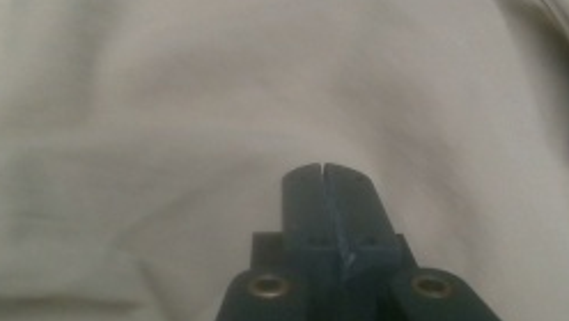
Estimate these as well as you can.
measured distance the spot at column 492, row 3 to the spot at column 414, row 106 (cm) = 7.1
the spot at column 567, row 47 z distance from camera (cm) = 20.4
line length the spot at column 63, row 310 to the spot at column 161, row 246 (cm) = 3.1
